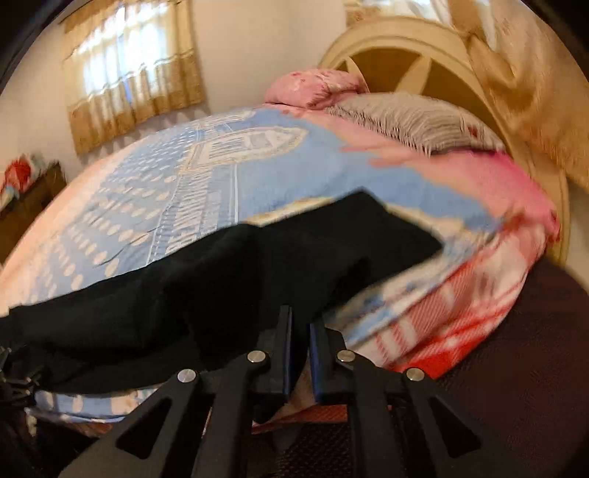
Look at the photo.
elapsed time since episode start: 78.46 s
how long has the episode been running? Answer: It has been running for 78.46 s.
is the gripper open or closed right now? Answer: It's nearly closed, with the fingertips close together.
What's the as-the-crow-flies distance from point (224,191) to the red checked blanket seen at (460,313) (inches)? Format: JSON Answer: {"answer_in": 13.5}
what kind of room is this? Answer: a bedroom
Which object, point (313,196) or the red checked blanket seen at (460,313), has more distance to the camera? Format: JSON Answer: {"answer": "point (313,196)"}
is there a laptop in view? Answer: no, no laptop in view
